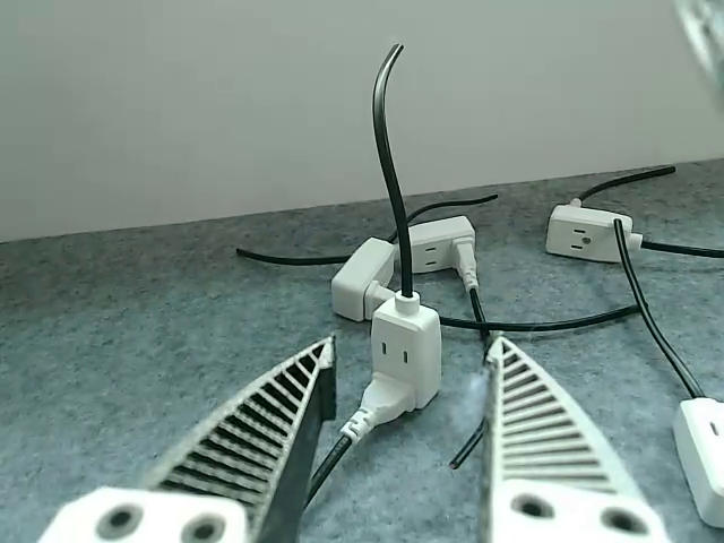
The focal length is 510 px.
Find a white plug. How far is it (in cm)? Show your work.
Position in the image: (699, 417)
Edge pixels: (698, 398), (698, 511)
Size in pixels = 511 - 398 = 113 px
True size ≈ 4.6 cm
Distance from the camera = focal length · true size / size in pixels = 510 · 4.6 / 113 = 20.8 cm
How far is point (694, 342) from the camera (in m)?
0.271
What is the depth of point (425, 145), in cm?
43.7
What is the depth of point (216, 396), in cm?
26.3
